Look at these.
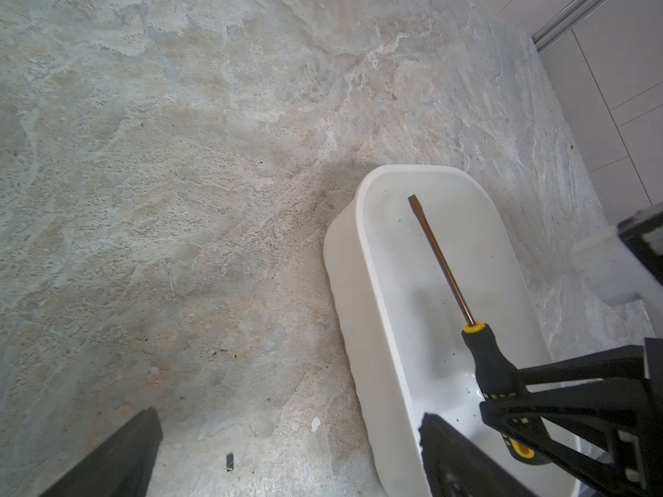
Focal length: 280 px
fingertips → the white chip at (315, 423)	0.128 m
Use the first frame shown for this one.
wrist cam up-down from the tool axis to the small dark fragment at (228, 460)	0.101 m down
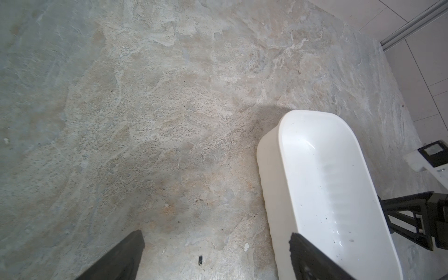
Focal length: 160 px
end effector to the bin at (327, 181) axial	0.158 m
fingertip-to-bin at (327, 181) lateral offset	0.191 m right
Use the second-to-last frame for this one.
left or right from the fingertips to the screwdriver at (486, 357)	right
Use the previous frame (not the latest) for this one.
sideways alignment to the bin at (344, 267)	0.034 m right
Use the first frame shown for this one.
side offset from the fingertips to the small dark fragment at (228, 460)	0.043 m left
